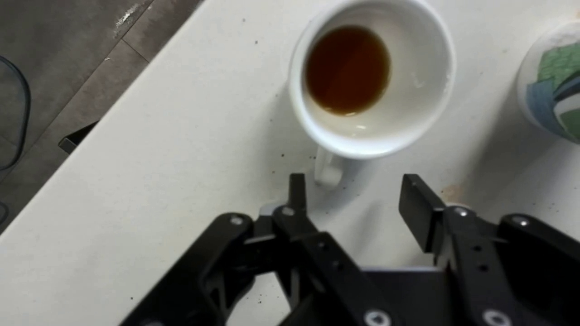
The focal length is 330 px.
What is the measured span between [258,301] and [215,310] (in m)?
0.142

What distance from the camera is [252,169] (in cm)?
18.2

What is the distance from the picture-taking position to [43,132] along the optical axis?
0.975 metres

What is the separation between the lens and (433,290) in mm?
89

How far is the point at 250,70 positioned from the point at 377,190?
9.9cm

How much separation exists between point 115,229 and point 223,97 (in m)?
0.096

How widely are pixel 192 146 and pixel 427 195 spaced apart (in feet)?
0.382

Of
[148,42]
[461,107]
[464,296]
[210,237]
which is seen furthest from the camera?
[148,42]

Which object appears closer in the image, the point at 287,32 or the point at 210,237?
the point at 210,237

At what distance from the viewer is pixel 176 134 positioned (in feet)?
0.559

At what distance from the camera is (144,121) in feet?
0.545

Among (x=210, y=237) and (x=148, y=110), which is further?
(x=148, y=110)

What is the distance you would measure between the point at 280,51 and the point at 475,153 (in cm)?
12.7

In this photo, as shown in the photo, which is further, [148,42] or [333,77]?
[148,42]

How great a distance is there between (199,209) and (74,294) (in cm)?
9.2

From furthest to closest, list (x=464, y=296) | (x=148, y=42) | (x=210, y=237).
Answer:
(x=148, y=42) > (x=210, y=237) > (x=464, y=296)

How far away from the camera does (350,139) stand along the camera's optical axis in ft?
0.462

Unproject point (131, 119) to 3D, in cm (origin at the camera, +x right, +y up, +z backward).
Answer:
(-8.0, 2.2, -16.5)

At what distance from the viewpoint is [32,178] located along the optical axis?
1.015m

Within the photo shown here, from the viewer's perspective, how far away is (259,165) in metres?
0.181

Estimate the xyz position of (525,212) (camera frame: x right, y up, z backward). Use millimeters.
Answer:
(150, -31, -214)

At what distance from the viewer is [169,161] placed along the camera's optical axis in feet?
0.573

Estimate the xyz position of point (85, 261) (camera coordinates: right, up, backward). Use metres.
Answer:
(-0.117, -0.055, -0.189)
